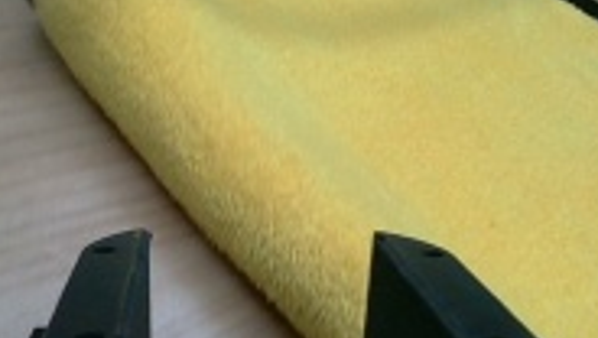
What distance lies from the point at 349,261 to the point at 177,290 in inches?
1.58

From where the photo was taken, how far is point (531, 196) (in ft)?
0.643

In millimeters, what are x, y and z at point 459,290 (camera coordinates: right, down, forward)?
(19, 15, 86)

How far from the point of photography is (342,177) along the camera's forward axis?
0.161m

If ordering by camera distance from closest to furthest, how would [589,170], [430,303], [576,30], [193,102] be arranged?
[430,303]
[193,102]
[589,170]
[576,30]

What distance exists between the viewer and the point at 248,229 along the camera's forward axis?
14.2 cm

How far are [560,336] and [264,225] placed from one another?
0.245ft

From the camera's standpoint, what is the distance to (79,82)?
0.178 m

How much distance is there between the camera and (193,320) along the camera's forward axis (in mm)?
145

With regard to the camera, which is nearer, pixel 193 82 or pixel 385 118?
pixel 193 82

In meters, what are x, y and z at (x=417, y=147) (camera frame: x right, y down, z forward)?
(0.030, -0.005, 0.194)

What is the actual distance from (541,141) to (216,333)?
11.6cm

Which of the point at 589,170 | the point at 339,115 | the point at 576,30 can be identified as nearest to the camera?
the point at 339,115

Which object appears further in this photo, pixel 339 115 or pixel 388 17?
pixel 388 17

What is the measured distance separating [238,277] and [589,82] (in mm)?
144

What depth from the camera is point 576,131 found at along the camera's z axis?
22.3 cm

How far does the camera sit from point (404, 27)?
230 mm

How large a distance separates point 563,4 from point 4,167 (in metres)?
0.205

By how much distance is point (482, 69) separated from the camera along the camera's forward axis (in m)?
0.229

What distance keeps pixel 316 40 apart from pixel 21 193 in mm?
97

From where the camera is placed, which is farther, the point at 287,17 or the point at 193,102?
the point at 287,17

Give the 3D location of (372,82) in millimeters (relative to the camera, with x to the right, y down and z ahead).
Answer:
(19, -23, 206)

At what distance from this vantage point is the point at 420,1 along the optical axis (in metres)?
0.242
